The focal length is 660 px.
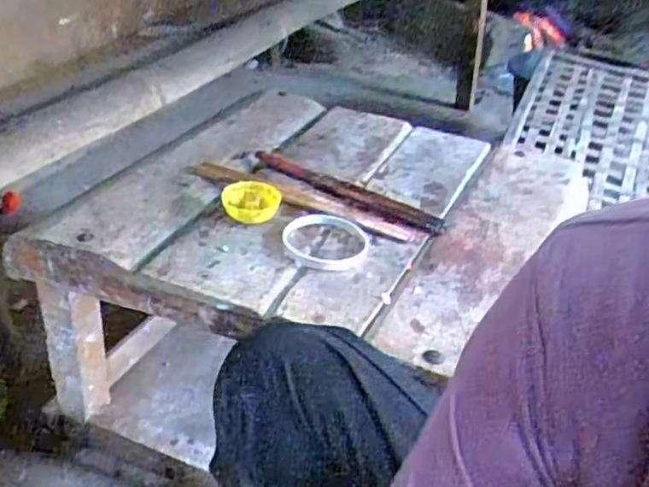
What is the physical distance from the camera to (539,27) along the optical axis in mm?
2151

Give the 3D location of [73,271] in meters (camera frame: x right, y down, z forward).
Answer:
(-0.251, 0.028, 0.659)

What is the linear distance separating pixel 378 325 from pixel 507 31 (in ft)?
5.857

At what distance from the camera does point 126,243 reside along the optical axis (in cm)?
66.3

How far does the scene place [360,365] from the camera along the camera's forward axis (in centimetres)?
53.3

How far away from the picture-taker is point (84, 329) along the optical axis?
2.447 ft

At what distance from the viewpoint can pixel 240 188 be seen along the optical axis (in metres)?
0.717

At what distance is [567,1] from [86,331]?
1975 millimetres

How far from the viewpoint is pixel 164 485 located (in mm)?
795

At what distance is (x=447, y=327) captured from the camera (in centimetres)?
59.6

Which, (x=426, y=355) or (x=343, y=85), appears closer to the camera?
(x=426, y=355)

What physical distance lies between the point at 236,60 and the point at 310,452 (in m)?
0.743

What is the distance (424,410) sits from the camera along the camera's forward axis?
0.520m

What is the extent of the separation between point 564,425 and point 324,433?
0.864ft

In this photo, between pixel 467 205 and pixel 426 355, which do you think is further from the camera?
pixel 467 205

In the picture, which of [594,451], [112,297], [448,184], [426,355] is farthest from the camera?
[448,184]

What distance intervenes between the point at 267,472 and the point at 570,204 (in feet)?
1.740

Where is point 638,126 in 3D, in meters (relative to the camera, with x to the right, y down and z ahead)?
(0.596, -0.223, 1.247)

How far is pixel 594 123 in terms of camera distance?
1.240 meters

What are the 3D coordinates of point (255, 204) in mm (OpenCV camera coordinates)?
(-74, -42, 710)

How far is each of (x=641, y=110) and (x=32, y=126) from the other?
3.621 ft

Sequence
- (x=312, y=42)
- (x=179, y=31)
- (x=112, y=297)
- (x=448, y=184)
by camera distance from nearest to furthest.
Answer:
(x=112, y=297), (x=448, y=184), (x=179, y=31), (x=312, y=42)

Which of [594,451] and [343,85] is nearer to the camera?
[594,451]
